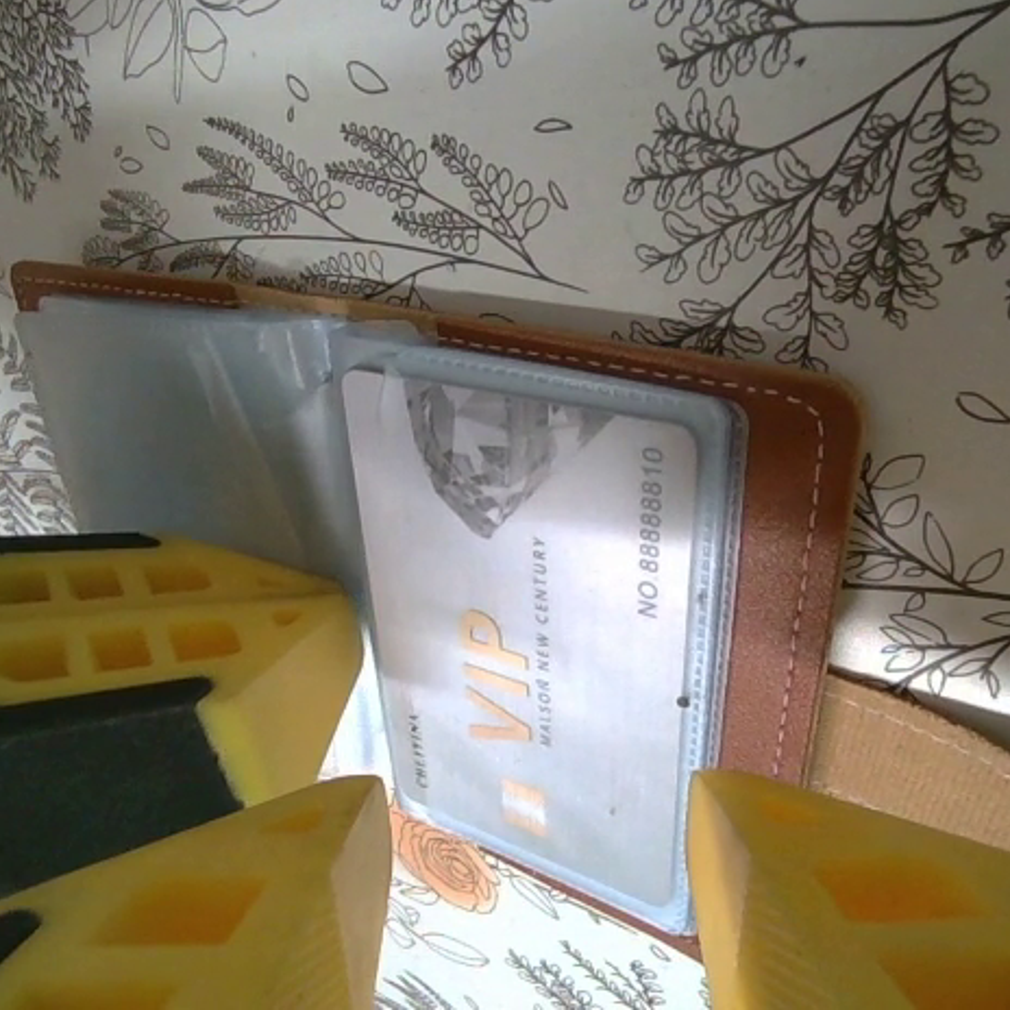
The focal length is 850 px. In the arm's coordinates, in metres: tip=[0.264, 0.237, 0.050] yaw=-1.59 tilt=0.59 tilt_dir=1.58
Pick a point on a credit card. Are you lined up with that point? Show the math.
Credit card: pixel (545, 577)
Going straight down, the gripper lands at: (659, 665)
Offset right in the picture ≈ -0.018 m
Offset up in the picture ≈ 0.009 m
Picture right, in the arm's axes = (cos(yaw), sin(yaw)) = (cos(-1.59), sin(-1.59)) = (-0.019, -1.000)
Picture up, in the arm's axes = (-sin(yaw), cos(yaw)) = (1.000, -0.019)
Move = offset right × picture right + offset up × picture up = -0.018 × (-0.019, -1.000) + 0.009 × (1.000, -0.019) = (0.009, 0.018) m
Goal = tip + move = (0.264, 0.237) + (0.009, 0.018) = (0.273, 0.255) m
Distance to move = √(0.009² + 0.018²) = 0.02012 m
Lined up (within 0.02 m)? 0.02012 ≥ 0.02, so no
